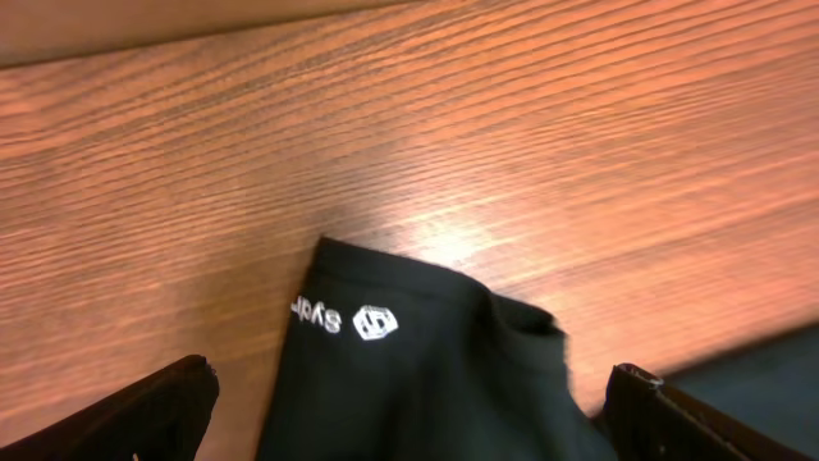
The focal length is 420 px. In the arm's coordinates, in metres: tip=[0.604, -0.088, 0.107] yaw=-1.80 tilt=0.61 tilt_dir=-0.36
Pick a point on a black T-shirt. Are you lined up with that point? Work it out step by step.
Black T-shirt: pixel (422, 378)
Spot straight below the gripper: (389, 335)
Offset right in the picture ≈ 0.016 m
Offset up in the picture ≈ -0.020 m
Picture right, in the arm's axes = (cos(yaw), sin(yaw)) = (cos(-1.80), sin(-1.80)) = (-0.227, -0.974)
Picture up, in the arm's axes = (-sin(yaw), cos(yaw)) = (0.974, -0.227)
Move = offset right * picture right + offset up * picture up = 0.016 * (-0.227, -0.974) + (-0.020) * (0.974, -0.227) = (-0.023, -0.011) m
Target = tip + move = (0.604, -0.088) + (-0.023, -0.011) = (0.581, -0.099) m
Length of the move = sqrt((-0.023)^2 + (-0.011)^2) = 0.025 m
Lined up (within 0.02 m)? 0.025 >= 0.02, so no
